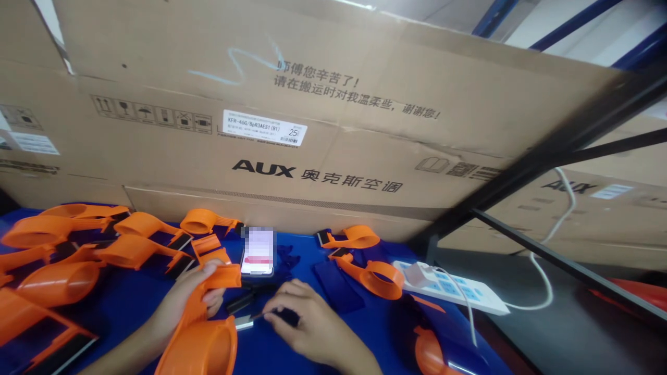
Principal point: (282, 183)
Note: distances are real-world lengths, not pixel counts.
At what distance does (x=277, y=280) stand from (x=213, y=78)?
0.50m

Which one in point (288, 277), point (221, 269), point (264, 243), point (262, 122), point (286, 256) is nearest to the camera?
point (221, 269)

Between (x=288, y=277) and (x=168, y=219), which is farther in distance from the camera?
(x=168, y=219)

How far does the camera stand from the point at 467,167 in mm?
359

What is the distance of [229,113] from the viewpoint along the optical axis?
277mm

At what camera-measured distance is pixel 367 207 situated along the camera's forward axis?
0.44 meters

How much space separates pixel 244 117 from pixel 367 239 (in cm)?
51.5

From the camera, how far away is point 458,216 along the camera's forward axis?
17.14 inches

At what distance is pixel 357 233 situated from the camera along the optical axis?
0.47 metres

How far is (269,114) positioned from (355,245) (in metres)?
0.49

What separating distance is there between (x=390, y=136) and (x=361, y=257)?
1.375 feet

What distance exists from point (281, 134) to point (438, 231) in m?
0.57

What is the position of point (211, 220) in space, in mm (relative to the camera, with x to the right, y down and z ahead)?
(-187, 128, 437)

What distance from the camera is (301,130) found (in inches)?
11.73

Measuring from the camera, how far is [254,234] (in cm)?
47.6

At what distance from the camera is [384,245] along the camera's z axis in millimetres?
506

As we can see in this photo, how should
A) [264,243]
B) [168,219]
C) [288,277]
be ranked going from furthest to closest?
[168,219] > [264,243] > [288,277]

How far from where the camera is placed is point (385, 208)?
444 millimetres

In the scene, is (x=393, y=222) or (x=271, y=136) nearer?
(x=271, y=136)

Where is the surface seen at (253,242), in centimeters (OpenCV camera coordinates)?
(-8.2, 22.1, 47.3)

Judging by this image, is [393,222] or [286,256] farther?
[393,222]

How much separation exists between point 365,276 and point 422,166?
0.35 meters

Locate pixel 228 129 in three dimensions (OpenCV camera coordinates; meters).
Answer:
(-0.096, -0.127, 0.294)
